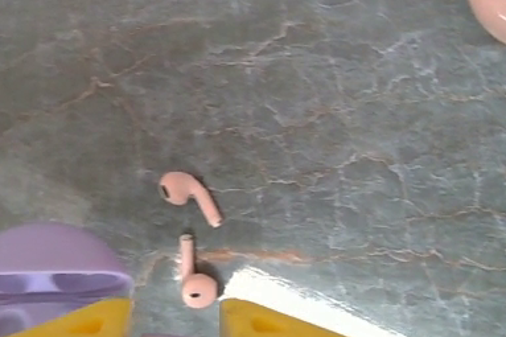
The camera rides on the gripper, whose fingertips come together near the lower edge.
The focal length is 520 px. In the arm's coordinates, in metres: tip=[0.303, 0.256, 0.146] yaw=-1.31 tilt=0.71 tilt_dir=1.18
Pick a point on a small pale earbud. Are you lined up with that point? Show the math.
Small pale earbud: pixel (179, 185)
Where the gripper would land if lowered vertically: (179, 322)
Gap right in the image: about -0.078 m
Gap up in the image: about 0.003 m
Image right, in the arm's axes = (cos(yaw), sin(yaw)) = (cos(-1.31), sin(-1.31)) = (0.258, -0.966)
Image up, in the arm's axes = (-sin(yaw), cos(yaw)) = (0.966, 0.258)
Move = gap right * image right + gap up * image up = -0.078 * (0.258, -0.966) + 0.003 * (0.966, 0.258) = (-0.017, 0.076) m
Target = tip + move = (0.303, 0.256) + (-0.017, 0.076) = (0.286, 0.332) m
Length of the move = sqrt((-0.017)^2 + 0.076^2) = 0.078 m
Lined up (within 0.02 m)? 0.078 >= 0.02, so no
